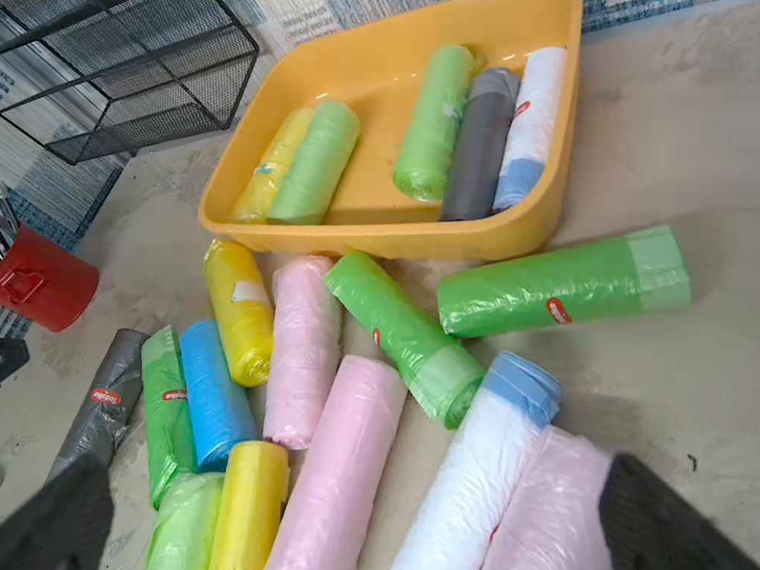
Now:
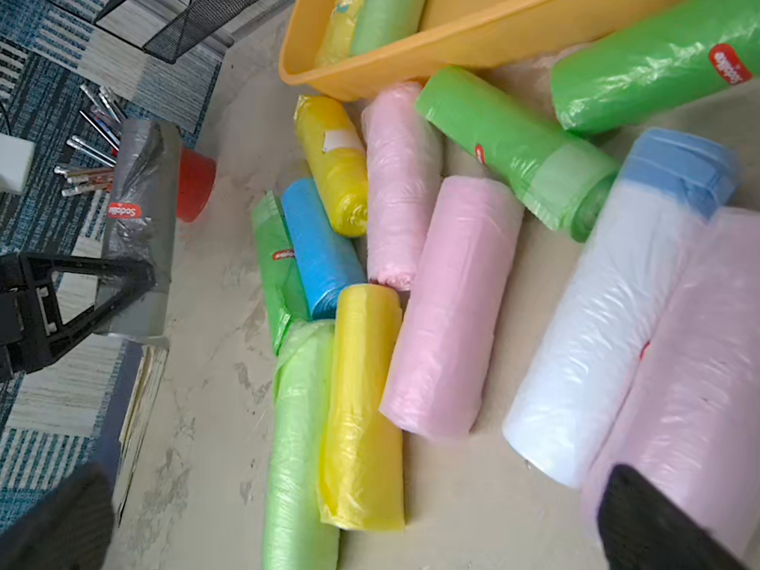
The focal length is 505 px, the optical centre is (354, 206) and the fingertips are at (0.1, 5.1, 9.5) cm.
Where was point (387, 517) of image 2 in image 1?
out of view
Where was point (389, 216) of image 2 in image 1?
[291, 379]
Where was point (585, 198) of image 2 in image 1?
[457, 396]
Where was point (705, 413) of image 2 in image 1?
out of view
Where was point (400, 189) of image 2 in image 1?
[304, 355]
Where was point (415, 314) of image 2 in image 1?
[309, 482]
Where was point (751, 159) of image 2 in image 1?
[569, 381]
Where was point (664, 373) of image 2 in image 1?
[507, 557]
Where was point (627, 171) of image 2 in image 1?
[489, 382]
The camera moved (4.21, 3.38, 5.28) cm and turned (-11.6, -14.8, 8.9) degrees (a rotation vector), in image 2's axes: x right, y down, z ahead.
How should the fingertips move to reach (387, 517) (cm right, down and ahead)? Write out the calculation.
Same point in image 1: out of view, so can't triangulate
Depth ≈ 28.4 cm
Right of the camera ≈ 1.9 cm
Down from the camera ≈ 16.3 cm
From the fingertips = (right, down, depth) − fingertips = (1.9, 16.3, 28.4) − (0.1, 5.1, 9.5) = (1.8, 11.2, 18.9) cm
If I closed now, would that point be between the fingertips? no
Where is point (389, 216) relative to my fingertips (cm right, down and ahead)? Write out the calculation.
Same point in image 1: (291, 379)
Lens distortion: small, but non-square pixels can throw off triangulation
Depth ≈ 33.6 cm
Right of the camera = (x − centre x) × depth / focal length = (389 − 354) × 33.6 / 505 = 2.3 cm
Down from the camera = (y − centre y) × depth / focal length = (216 − 206) × 33.6 / 505 = 0.7 cm
From the fingertips = (right, down, depth) − fingertips = (2.3, 0.7, 33.6) − (0.1, 5.1, 9.5) = (2.2, -4.4, 24.1) cm
If I closed now, would that point be between the fingertips? no
